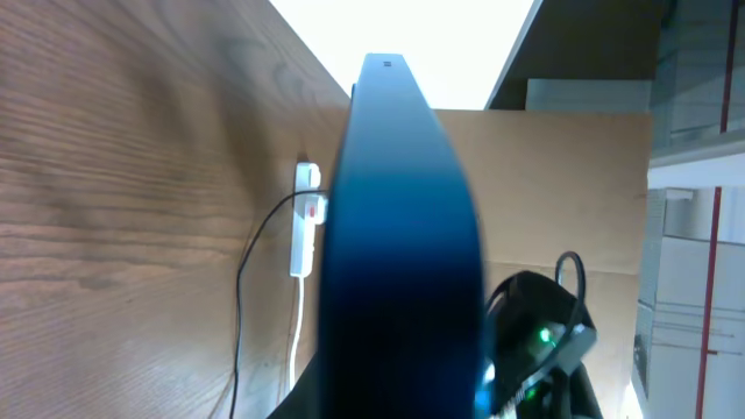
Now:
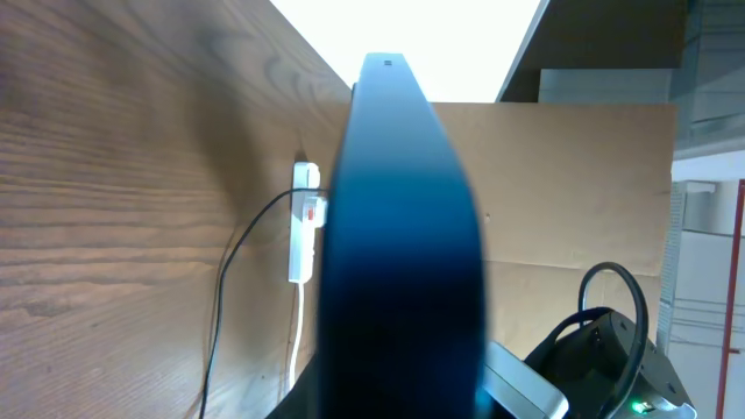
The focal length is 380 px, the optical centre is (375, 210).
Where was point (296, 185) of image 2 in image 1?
[298, 184]
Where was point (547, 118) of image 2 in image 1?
[535, 125]
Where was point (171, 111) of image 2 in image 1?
[194, 111]
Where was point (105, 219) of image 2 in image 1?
[139, 206]
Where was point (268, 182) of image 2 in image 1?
[275, 179]
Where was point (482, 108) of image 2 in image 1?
[472, 115]
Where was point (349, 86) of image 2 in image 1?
[347, 92]
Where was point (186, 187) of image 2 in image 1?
[205, 181]
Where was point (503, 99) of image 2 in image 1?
[492, 107]
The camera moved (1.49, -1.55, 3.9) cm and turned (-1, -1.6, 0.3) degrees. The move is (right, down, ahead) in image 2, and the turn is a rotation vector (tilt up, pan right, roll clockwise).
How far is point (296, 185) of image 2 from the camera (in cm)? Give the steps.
Same point in image 1: (298, 184)
Lens distortion: small
With the camera's turn undone = (298, 184) rotated by (1, 1.6, -0.3) degrees = (309, 178)
Disparity in x = 309 - 296 = 13 px
Pixels from centre = 309 - 375 = -66 px
Depth = (focal length * move right - pixels from centre * move ahead) / disparity = (380 * 1.49 - (-66) * 3.9) / 13 = (566.2 - (-257.4)) / 13 = 823.6 / 13 = 63.4 cm
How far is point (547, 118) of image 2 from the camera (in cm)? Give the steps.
Same point in image 1: (535, 125)
Lens distortion: small
With the camera's turn undone = (535, 125) rotated by (1, 1.6, -0.3) degrees = (548, 116)
Disparity in y = 116 - 118 = -2 px, too small to triangulate
Estimated depth ≈ 92.6 cm
